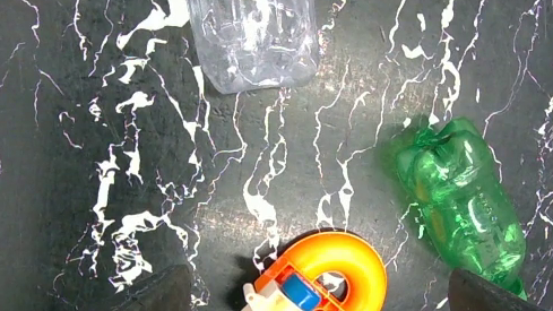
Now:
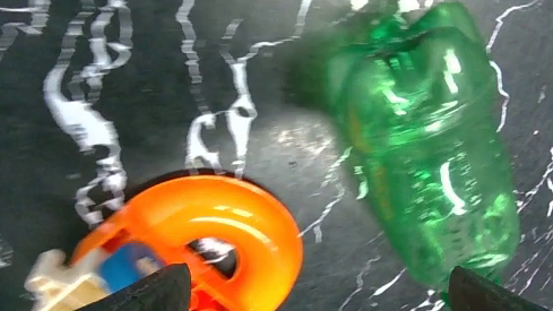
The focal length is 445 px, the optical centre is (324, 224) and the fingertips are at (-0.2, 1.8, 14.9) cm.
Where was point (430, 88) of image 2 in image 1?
[458, 161]
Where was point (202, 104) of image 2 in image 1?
[324, 189]
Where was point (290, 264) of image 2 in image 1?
[380, 287]
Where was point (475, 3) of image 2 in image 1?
[471, 114]
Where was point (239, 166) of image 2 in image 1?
[345, 224]
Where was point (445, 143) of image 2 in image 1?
[470, 189]
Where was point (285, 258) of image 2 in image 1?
[377, 283]
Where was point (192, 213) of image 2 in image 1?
[321, 256]
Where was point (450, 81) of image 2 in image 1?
[468, 156]
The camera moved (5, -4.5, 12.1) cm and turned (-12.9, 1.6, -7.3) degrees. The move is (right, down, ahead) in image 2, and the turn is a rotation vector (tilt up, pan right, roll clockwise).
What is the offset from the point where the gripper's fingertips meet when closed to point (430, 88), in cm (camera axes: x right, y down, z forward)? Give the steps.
In image 1: (458, 161)
Lens distortion: small
Corrected for the turn = (458, 161) rotated by (12.9, -1.6, 7.3) degrees = (465, 73)
Shift in x = 465 − 430 = 35 px
Pixels from centre = 465 − 324 = 141 px
Depth = (focal length × move right − pixels from centre × move ahead) ÷ shift = (445 × 5 − 141 × 12.1) ÷ 35 = (2225 − 1706.1) ÷ 35 = 518.9 ÷ 35 = 14.8 cm
Right of the camera = (x − centre x) × depth ÷ focal length = (430 − 324) × 14.8 ÷ 445 = 3.5 cm
Down from the camera = (y − centre y) × depth ÷ focal length = (88 − 224) × 14.8 ÷ 445 = -4.5 cm
From the fingertips = (right, down, depth) − fingertips = (3.5, -4.5, 14.8) − (-0.2, 1.8, 14.9) = (3.7, -6.3, -0.1) cm
Would closing now pinch that exact spot? no
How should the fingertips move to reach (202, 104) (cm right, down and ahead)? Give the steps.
In image 1: (324, 189)
Lens distortion: small
Corrected for the turn = (324, 189) rotated by (12.9, -1.6, 7.3) degrees = (323, 84)
Shift in x = 323 − 202 = 121 px
Pixels from centre = 323 − 324 = -1 px
Depth = (focal length × move right − pixels from centre × move ahead) ÷ shift = (445 × 5 − (-1) × 12.1) ÷ 121 = (2225 − (-12.1)) ÷ 121 = 2237.1 ÷ 121 = 18.5 cm
Right of the camera = (x − centre x) × depth ÷ focal length = (202 − 324) × 18.5 ÷ 445 = -5.1 cm
Down from the camera = (y − centre y) × depth ÷ focal length = (104 − 224) × 18.5 ÷ 445 = -5.0 cm
From the fingertips = (right, down, depth) − fingertips = (-5.1, -5.0, 18.5) − (-0.2, 1.8, 14.9) = (-4.9, -6.8, 3.6) cm
Would closing now pinch that exact spot? no
